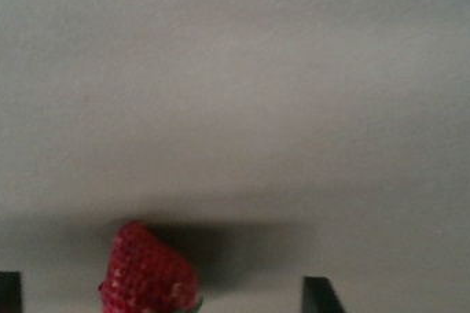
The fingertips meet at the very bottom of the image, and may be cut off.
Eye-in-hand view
To touch the red strawberry at (150, 286), the robot must shift its gripper 3 millimeters to the left, 9 millimeters up and 2 millimeters back.
